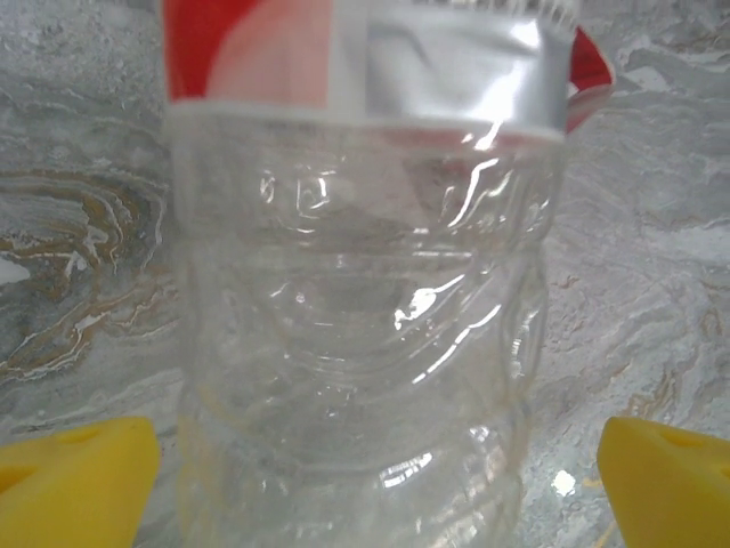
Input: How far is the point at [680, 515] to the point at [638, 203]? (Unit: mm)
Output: about 218 millimeters
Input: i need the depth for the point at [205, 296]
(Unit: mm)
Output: about 170 millimeters
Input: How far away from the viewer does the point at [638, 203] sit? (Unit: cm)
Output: about 24.7 centimeters
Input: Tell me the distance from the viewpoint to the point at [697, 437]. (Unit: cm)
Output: about 7.9 centimeters
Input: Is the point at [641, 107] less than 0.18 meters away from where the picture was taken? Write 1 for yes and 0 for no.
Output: 0
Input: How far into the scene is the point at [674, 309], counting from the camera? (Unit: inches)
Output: about 9.0 inches
